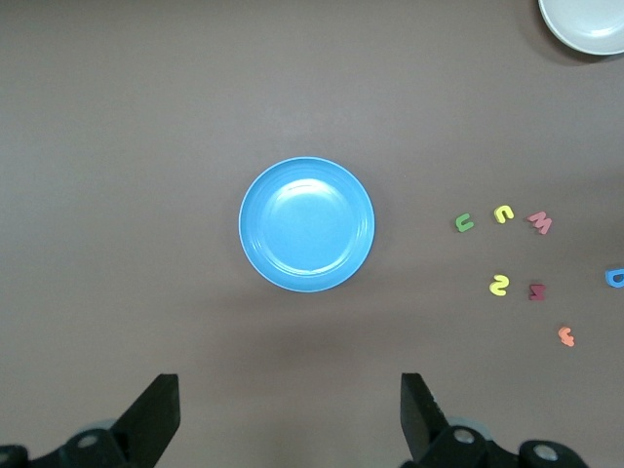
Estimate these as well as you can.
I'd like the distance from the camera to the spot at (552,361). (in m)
I'd estimate 0.600 m.

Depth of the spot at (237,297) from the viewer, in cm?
I'd say 58.6 cm.

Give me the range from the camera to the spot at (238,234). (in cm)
Roughly 57.6 cm.

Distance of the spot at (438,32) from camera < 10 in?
no

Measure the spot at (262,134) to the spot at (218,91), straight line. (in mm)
About 89 mm apart.

